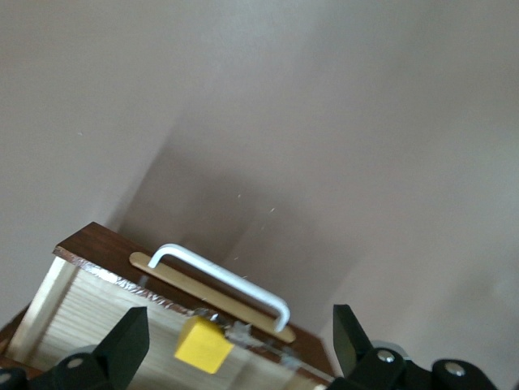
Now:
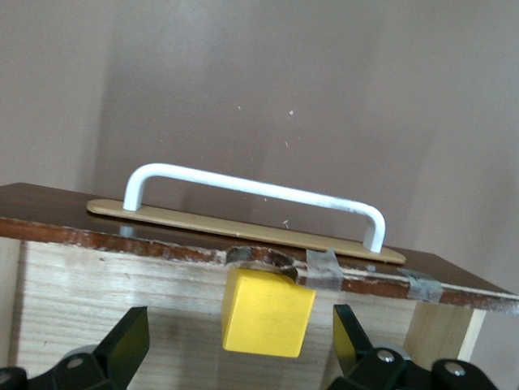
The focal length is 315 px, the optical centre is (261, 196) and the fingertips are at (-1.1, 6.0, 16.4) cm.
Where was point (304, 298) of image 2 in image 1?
[227, 344]
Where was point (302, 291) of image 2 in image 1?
[227, 340]
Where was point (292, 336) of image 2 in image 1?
[212, 362]
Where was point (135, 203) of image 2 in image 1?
[155, 264]
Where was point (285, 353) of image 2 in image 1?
[206, 369]
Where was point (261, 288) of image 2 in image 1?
[206, 331]
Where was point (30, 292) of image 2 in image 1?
[76, 284]
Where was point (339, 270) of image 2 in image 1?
[247, 339]
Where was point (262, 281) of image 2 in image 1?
[208, 328]
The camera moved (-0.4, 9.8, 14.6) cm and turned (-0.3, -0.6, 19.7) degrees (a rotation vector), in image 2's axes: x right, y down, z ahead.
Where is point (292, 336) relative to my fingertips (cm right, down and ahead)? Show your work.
Match in image 1: (212, 362)
Lens distortion: small
Corrected for the turn = (212, 362) rotated by (0.3, 0.6, -19.7) degrees = (274, 366)
Shift in y = 366 - 336 = 30 px
Pixels from centre = 366 - 196 = 170 px
Depth = (focal length · move down - pixels from centre · move ahead) / shift = (315 · 9.8 - 170 · 14.6) / 30 = (3087 - 2482) / 30 = 605 / 30 = 20.2 cm
Right of the camera = (x - centre x) · depth / focal length = (292 - 261) · 20.2 / 315 = 2.0 cm
Down from the camera = (y - centre y) · depth / focal length = (336 - 196) · 20.2 / 315 = 9.0 cm
From the fingertips = (right, down, depth) - fingertips = (2.0, 9.0, 20.2) - (-1.1, 6.0, 16.4) = (3.1, 3.0, 3.8) cm
Is that point where the fingertips would close? no
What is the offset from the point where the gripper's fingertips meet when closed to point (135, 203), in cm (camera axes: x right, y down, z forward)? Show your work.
Match in image 1: (155, 264)
Lens distortion: small
Corrected for the turn = (155, 264) rotated by (0.3, 0.6, -19.7) degrees = (187, 293)
Shift in y = 293 - 203 = 90 px
Pixels from centre = 293 - 196 = 97 px
Depth = (focal length · move down - pixels from centre · move ahead) / shift = (315 · 9.8 - 97 · 14.6) / 90 = (3087 - 1416.2) / 90 = 1670.8 / 90 = 18.6 cm
Right of the camera = (x - centre x) · depth / focal length = (135 - 261) · 18.6 / 315 = -7.4 cm
Down from the camera = (y - centre y) · depth / focal length = (203 - 196) · 18.6 / 315 = 0.4 cm
From the fingertips = (right, down, depth) - fingertips = (-7.4, 0.4, 18.6) - (-1.1, 6.0, 16.4) = (-6.3, -5.6, 2.2) cm
Is that point where the fingertips would close? no
